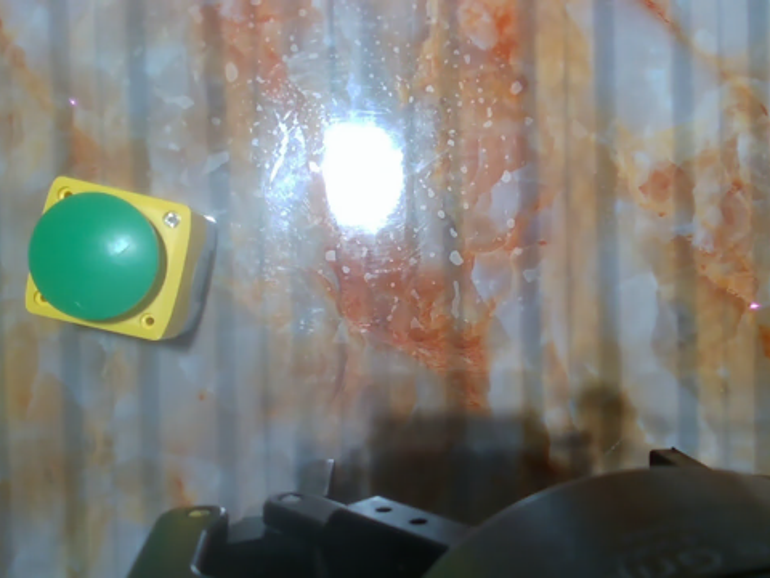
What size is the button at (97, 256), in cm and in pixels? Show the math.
True size ≈ 6.0 cm
Endpoints: (29, 256), (159, 256)
Size in pixels = 159 − 29 = 130 px
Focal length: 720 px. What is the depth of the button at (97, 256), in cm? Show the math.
Distance = focal length × true size / size in pixels = 720 × 6.0 / 130 = 33.2 cm
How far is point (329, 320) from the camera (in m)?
0.430
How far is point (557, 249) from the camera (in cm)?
42.8
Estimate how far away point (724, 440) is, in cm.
43.2
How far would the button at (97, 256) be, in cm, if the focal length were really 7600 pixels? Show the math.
Distance = focal length × true size / size in pixels = 7600 × 6.0 / 130 = 350.8 cm
